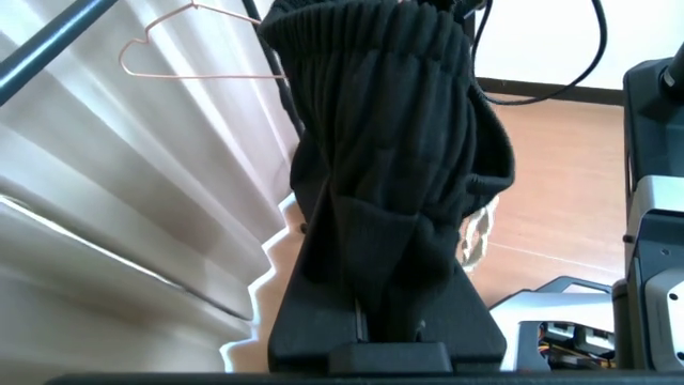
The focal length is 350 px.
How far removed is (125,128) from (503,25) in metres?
1.457

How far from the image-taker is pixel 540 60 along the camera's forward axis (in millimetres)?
1507

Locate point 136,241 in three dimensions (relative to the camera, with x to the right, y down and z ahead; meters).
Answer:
(-0.487, 0.114, 0.834)

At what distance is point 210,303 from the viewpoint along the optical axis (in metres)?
1.127

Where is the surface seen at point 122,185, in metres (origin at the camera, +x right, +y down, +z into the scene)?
(-0.512, -0.020, 0.819)

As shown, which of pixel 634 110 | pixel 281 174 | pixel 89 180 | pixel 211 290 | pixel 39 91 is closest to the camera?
pixel 634 110

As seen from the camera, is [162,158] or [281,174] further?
[281,174]

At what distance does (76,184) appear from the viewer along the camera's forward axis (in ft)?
2.338

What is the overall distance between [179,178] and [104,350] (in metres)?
0.450

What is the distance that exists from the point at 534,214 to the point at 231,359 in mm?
1297

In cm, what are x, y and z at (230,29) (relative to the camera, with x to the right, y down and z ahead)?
(-31.4, -47.6, 100.4)

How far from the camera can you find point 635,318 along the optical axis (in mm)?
394

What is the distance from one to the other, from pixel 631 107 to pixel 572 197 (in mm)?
1025

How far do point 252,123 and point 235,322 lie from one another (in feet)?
2.374

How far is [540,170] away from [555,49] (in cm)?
51.1

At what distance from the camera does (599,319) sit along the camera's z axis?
0.929 m

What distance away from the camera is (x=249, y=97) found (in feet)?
3.790

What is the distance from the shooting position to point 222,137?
1049 millimetres

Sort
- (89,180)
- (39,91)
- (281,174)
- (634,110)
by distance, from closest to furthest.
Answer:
(634,110) → (39,91) → (89,180) → (281,174)

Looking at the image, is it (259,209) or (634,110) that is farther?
(259,209)

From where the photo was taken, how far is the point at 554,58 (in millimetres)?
1475

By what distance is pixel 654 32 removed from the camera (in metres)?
1.273
